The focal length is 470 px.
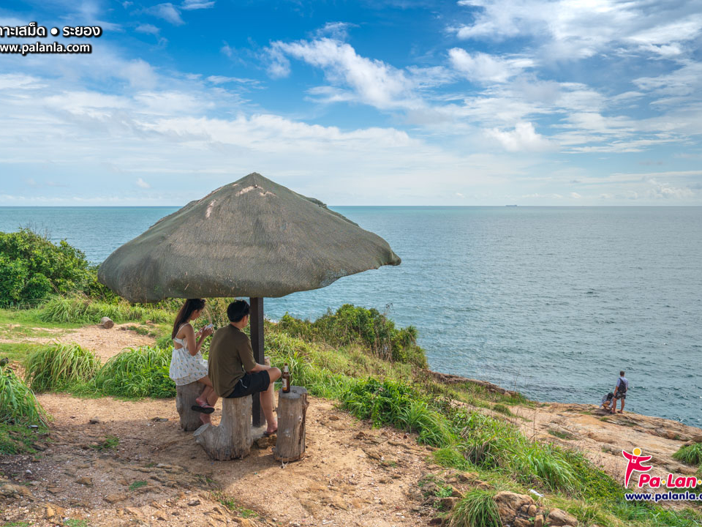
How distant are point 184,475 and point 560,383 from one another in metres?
20.9

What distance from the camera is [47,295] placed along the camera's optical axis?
14818 mm

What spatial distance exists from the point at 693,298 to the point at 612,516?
4625 centimetres

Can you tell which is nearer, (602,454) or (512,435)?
(512,435)

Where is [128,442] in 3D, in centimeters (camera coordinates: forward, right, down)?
(573, -272, 218)

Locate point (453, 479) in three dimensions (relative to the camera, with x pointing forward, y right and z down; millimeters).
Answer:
(5045, 1112, 2331)

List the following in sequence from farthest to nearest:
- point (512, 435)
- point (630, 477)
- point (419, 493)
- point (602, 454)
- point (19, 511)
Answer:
point (602, 454), point (630, 477), point (512, 435), point (419, 493), point (19, 511)

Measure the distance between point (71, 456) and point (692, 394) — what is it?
24744 mm

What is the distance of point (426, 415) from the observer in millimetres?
6549

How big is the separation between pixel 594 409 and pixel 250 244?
16.6 meters

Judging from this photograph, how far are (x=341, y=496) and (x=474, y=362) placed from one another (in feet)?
67.8

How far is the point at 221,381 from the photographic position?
5059 mm

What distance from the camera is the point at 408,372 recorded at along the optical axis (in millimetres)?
15686

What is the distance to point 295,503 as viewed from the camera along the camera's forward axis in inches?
180

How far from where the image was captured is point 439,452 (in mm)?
5705

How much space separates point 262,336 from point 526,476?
356cm

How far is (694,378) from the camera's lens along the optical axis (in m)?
22.9

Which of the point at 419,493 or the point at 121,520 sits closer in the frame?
the point at 121,520

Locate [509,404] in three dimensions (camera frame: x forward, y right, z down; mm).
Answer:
(16171, 5496, 4889)

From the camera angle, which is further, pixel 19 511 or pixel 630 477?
pixel 630 477

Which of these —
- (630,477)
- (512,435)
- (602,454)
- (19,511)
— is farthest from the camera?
(602,454)

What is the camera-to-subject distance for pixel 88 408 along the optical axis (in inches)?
272

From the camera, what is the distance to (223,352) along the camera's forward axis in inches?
199
